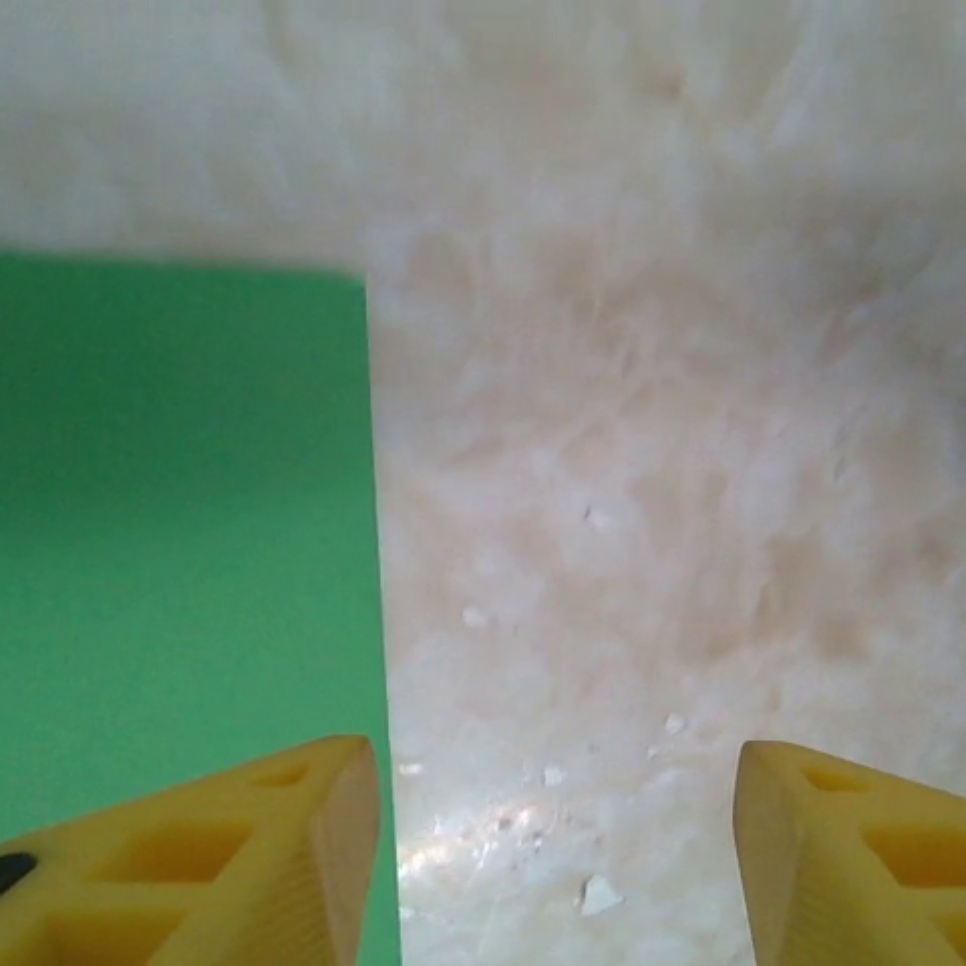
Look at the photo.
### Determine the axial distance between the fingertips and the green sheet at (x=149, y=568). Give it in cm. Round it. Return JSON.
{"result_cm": 9}

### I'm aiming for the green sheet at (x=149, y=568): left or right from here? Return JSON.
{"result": "left"}

